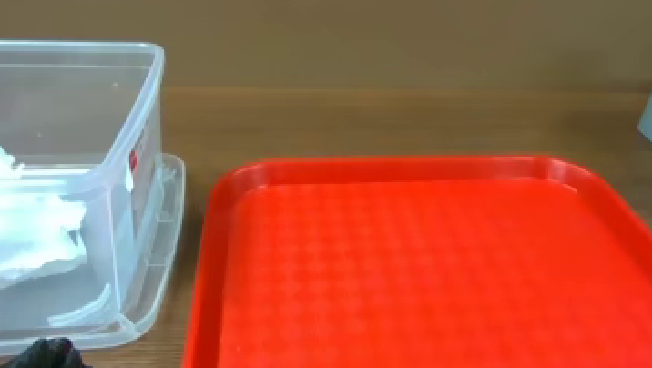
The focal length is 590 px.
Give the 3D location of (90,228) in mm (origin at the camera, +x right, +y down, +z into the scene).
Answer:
(-111, 21, 292)

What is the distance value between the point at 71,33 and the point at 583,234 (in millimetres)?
489

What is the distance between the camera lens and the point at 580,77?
2.077 feet

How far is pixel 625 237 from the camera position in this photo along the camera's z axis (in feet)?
1.311

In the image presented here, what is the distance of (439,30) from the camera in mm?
595

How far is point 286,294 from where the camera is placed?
354 millimetres

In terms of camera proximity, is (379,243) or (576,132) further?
(576,132)

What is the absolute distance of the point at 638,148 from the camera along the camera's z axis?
519mm

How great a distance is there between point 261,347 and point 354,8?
37.1cm

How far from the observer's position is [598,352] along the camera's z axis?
317 millimetres

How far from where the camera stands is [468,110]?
57.9cm

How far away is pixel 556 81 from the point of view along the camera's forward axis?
63.4 centimetres

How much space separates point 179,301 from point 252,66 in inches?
12.41

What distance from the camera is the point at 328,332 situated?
1.080 ft

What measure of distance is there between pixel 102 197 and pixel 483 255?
0.234 meters

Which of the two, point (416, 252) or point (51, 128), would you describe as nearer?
point (416, 252)

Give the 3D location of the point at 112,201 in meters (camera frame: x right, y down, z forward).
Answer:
(-0.102, 0.008, 0.293)

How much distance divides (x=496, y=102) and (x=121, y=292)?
1.368 ft

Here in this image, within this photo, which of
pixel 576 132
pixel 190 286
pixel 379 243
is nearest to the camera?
pixel 190 286

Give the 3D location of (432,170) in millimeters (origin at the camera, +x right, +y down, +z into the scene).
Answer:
(85, -11, 463)

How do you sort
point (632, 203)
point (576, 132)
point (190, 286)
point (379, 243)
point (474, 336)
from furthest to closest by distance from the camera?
point (576, 132) > point (632, 203) > point (379, 243) > point (190, 286) > point (474, 336)

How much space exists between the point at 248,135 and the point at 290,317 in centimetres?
22.3

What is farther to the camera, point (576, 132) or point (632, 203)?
point (576, 132)
